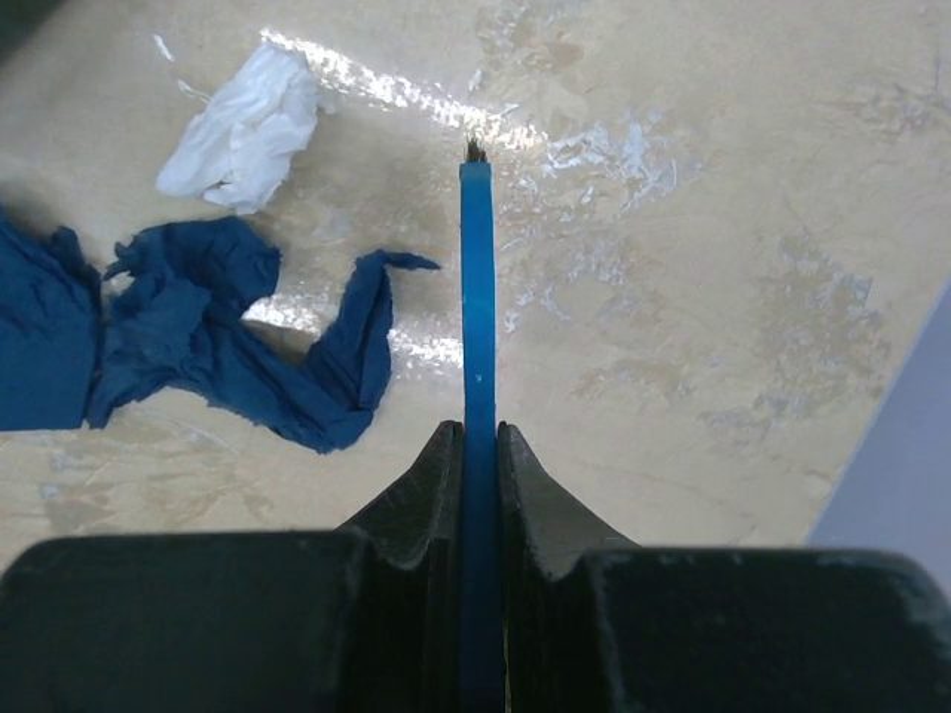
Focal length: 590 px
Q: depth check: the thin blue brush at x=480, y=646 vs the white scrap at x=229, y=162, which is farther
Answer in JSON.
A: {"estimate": "white scrap"}
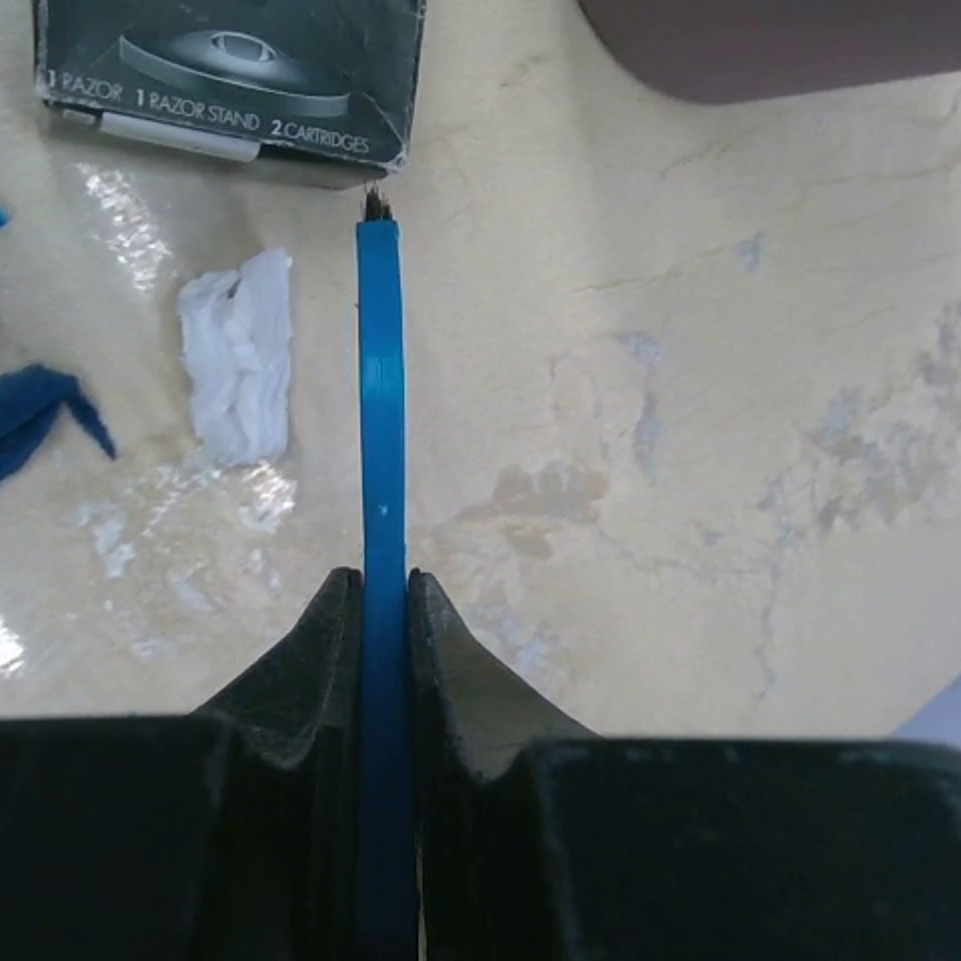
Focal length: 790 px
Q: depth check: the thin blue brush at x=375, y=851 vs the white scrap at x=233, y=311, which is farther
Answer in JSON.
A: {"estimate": "white scrap"}
